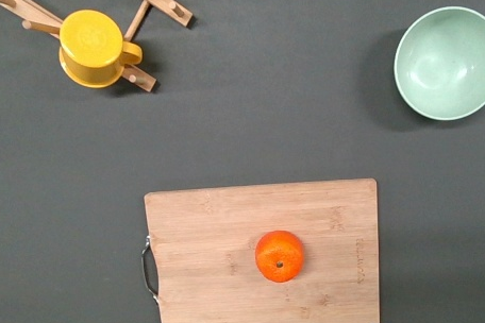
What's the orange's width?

0.066 m

